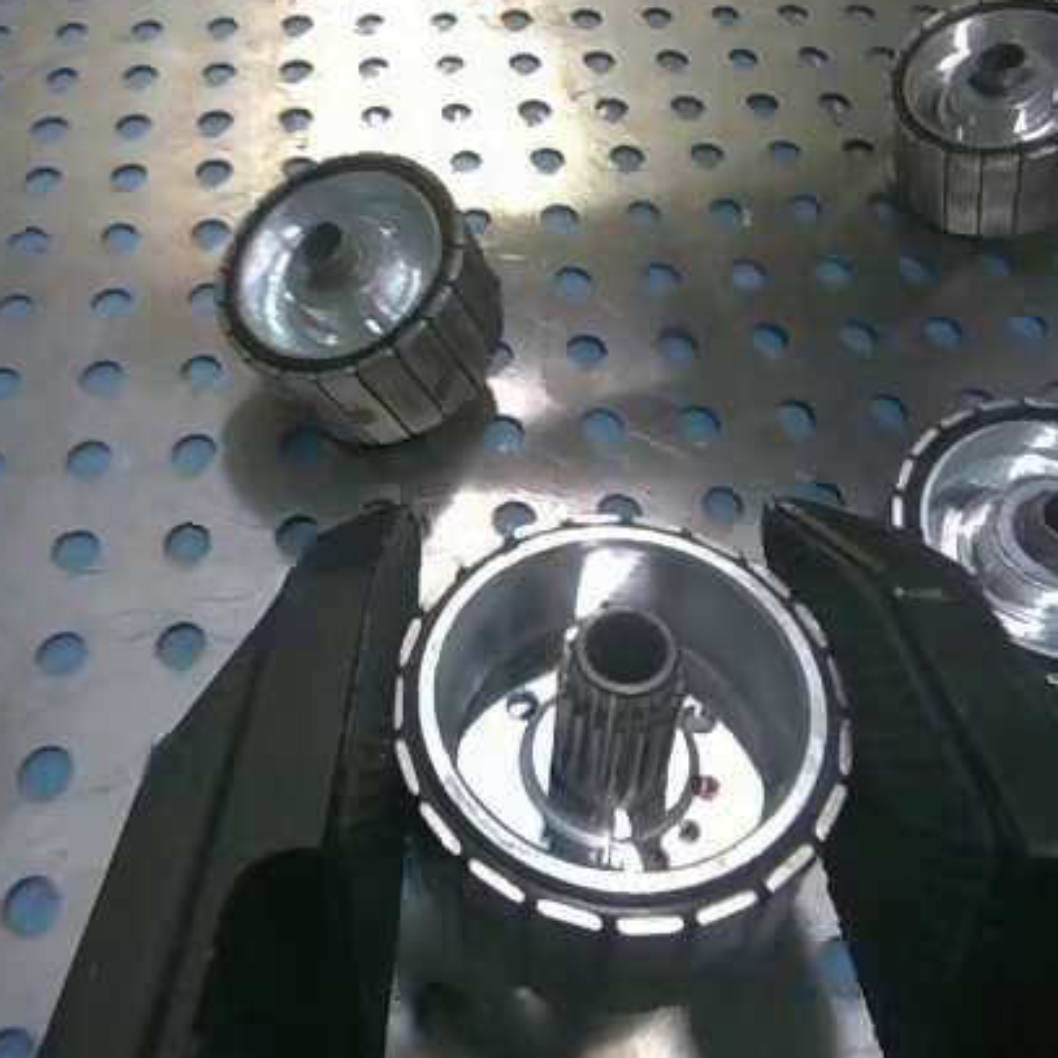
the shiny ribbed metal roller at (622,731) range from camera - 3 inches
